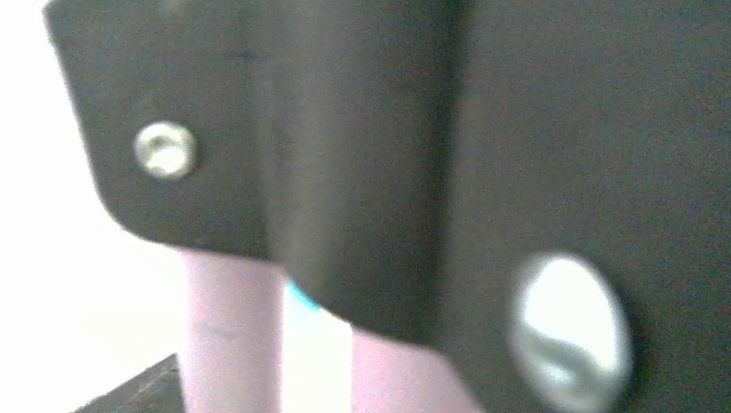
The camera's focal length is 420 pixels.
<question>What's the distance between pixel column 17, row 329 and pixel column 41, row 169? I need it in cm. Tell me briefly.</question>
<answer>Looks like 19.3cm.</answer>
<question>Quick sanity check: pixel column 86, row 252 more than 78cm out from the camera? Write 1 for yes and 0 for no.</question>
<answer>0</answer>
<question>I want to know how far pixel column 7, row 140 is from the camera. I need it in cm. Tell me briefly.</question>
<answer>Roughly 46.8cm from the viewpoint.</answer>
<question>Check if pixel column 17, row 329 is closer to camera than pixel column 41, row 169. Write 1 for yes and 0 for no.</question>
<answer>1</answer>
<question>I want to know how far pixel column 33, row 285 is from the camera. I need it in cm. Tell me briefly.</question>
<answer>Approximately 45.9cm.</answer>
<question>Estimate how far pixel column 31, row 162 lies from pixel column 33, row 285 in the physical scene. I need it in cm. Tell me briefly.</question>
<answer>14.2cm or so.</answer>
<question>Tell me how far into the scene pixel column 31, row 162 sits, measured from the camera. I need it in cm. Tell me briefly.</question>
<answer>Somewhere near 49.3cm.</answer>
